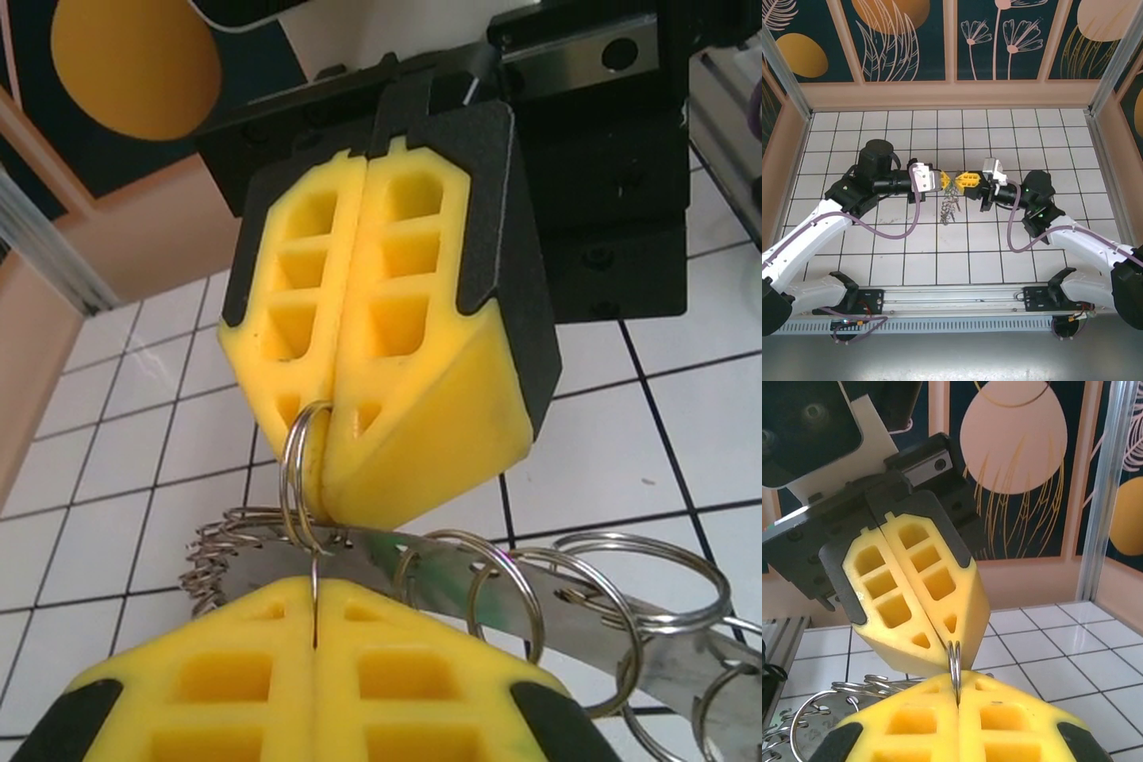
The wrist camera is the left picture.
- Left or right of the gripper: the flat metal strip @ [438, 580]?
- right
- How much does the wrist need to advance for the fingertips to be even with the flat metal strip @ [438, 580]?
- 1.3 centimeters
